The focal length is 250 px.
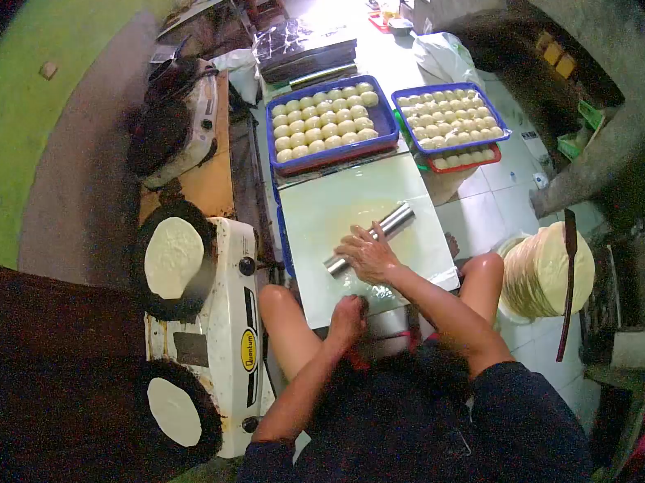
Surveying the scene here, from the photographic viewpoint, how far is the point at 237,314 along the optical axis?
59.0 cm

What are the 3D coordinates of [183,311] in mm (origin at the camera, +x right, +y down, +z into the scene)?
(-376, 189, 590)

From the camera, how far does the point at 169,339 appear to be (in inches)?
23.15

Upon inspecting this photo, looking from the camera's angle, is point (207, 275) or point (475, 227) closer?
point (207, 275)

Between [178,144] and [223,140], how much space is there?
0.599 ft

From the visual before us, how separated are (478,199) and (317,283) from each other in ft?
2.987

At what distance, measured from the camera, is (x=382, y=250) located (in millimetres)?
545

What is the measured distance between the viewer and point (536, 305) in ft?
1.489

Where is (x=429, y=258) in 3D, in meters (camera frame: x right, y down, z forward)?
(0.267, 0.042, 0.591)

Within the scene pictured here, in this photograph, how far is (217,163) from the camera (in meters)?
0.818

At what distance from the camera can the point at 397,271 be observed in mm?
487

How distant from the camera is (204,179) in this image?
2.681 feet

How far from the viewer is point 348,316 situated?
0.513 meters

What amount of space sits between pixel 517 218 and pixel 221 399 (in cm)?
139.3

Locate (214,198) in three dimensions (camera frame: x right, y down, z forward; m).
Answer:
(-0.364, -0.145, 0.787)

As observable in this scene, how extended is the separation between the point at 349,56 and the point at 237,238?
720 millimetres

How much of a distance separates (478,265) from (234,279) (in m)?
0.630

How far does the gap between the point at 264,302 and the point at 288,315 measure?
0.255ft

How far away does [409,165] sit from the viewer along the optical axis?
0.657m
